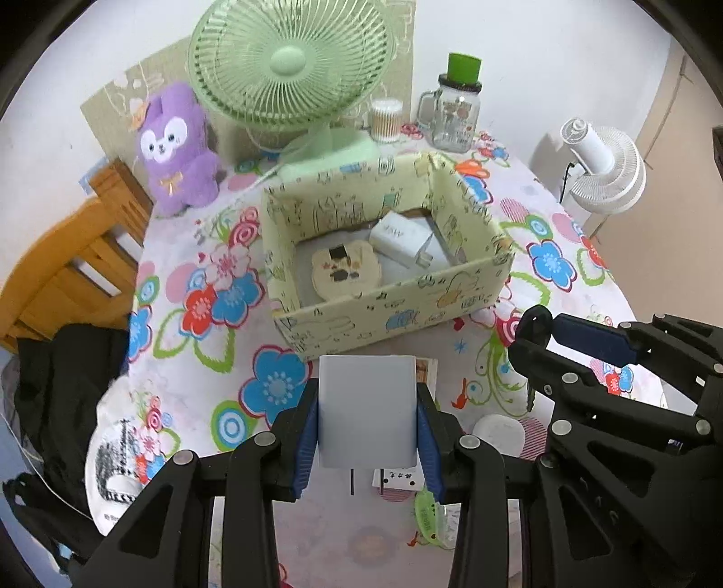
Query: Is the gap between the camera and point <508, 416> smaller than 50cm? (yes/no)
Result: yes
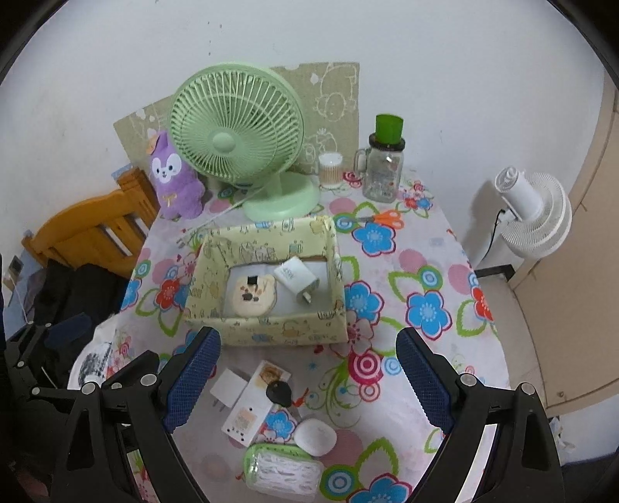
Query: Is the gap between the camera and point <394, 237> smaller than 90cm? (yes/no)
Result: yes
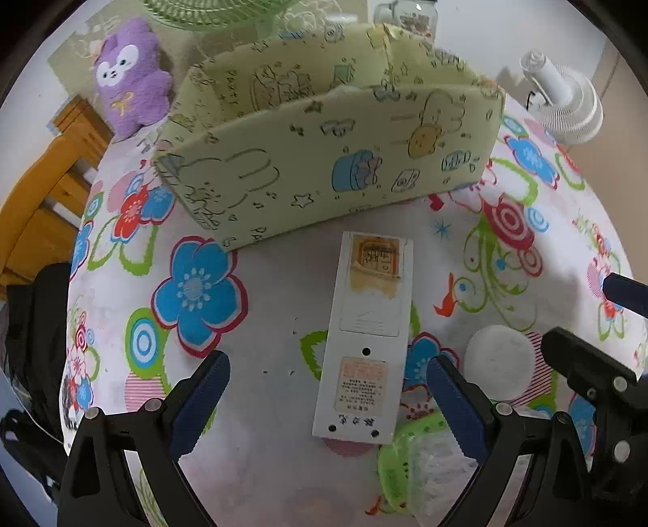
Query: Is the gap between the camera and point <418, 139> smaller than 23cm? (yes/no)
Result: yes
